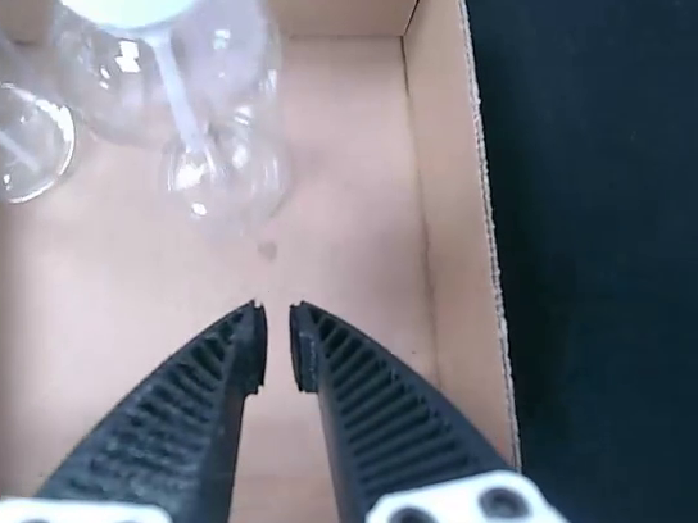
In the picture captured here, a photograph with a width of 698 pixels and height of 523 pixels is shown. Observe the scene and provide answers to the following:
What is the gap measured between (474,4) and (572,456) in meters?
0.154

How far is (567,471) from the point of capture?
0.606ft

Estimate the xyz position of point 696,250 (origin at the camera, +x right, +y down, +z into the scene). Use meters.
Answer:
(0.113, -0.004, 0.197)

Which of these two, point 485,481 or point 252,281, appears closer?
point 485,481

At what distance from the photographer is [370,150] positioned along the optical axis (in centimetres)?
19.8

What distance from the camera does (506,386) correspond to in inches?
5.52

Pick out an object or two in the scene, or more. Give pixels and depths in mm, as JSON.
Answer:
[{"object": "cardboard box", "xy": [452, 200], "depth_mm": 168}]

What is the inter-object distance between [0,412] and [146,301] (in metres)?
0.053

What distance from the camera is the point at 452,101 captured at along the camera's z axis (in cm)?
16.1

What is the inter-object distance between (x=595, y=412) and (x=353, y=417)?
12.1 cm

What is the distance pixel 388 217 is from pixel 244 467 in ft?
0.301

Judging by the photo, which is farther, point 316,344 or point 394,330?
point 394,330

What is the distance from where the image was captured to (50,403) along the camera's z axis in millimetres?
177

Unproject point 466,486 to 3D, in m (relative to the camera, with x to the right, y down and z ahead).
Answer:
(0.016, 0.031, 0.082)

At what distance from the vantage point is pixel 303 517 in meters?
0.178

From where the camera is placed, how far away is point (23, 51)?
18.3 cm

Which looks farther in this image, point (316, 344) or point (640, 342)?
point (640, 342)

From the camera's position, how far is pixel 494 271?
0.470 feet
